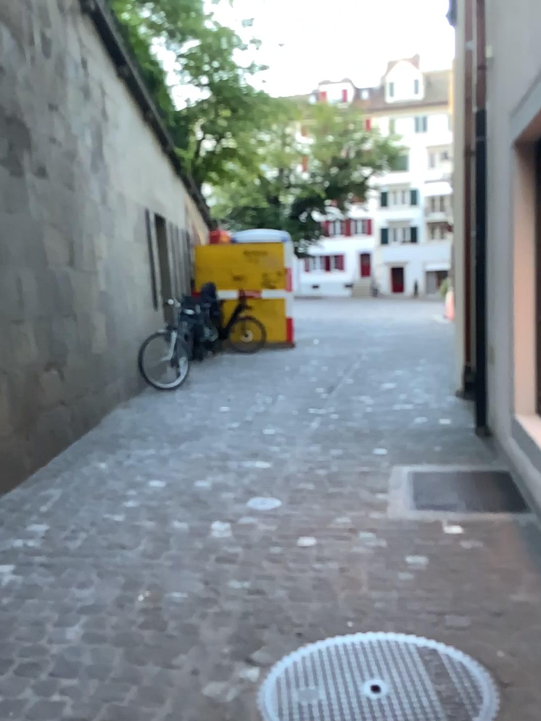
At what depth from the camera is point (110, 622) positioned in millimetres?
2944

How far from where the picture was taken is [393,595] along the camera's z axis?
3.10 m

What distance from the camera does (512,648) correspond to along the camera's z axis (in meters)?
2.61

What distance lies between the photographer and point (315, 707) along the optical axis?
234cm

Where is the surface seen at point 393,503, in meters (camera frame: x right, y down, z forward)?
(0.67, 0.78, 4.29)

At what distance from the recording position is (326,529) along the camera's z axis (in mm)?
3921

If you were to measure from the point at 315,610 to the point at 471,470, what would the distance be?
2224mm

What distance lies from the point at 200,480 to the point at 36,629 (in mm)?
1991

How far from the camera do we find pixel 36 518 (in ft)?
13.5

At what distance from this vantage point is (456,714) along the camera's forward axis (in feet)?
7.39

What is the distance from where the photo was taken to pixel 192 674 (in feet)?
8.44

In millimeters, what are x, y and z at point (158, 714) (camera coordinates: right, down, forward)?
(-328, 1045, 2350)

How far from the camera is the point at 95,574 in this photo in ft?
11.1

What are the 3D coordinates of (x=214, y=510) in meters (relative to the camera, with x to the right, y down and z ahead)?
(-0.30, 0.81, 4.25)
